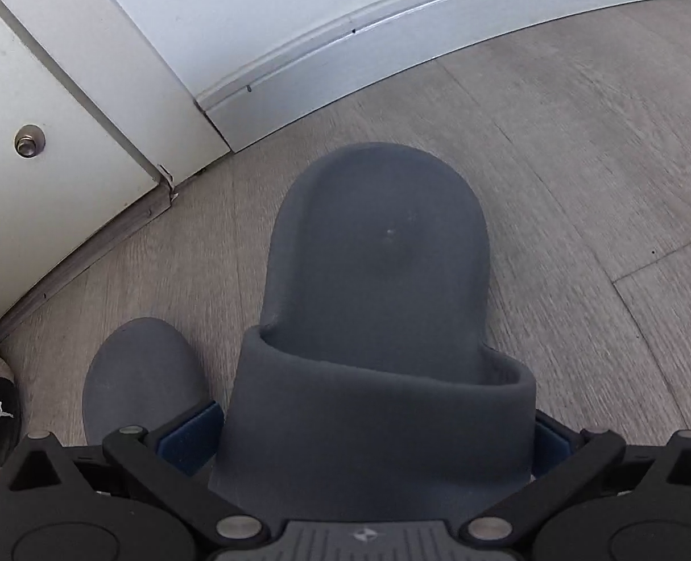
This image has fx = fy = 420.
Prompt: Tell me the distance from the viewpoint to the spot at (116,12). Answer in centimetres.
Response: The depth is 26.1 cm.

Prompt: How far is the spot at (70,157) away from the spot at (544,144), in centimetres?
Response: That's roughly 43.0 cm.

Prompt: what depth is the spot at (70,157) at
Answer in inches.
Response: The spot at (70,157) sits about 14.1 in away.

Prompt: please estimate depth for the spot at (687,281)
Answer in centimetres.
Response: That's 15.2 cm.

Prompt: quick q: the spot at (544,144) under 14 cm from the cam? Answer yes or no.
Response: No

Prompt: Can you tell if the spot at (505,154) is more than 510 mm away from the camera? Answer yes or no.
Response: No

